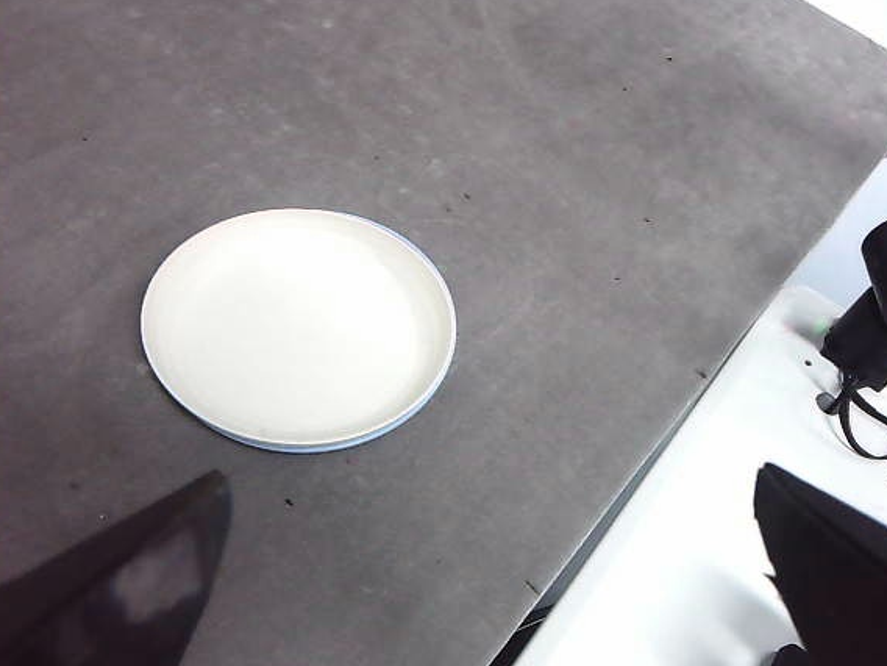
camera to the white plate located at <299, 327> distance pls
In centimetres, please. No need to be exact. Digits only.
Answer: 50
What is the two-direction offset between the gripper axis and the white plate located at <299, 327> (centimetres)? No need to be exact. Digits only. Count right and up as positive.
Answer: -14, -11
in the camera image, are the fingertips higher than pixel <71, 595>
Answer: yes
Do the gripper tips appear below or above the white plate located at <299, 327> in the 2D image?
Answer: below
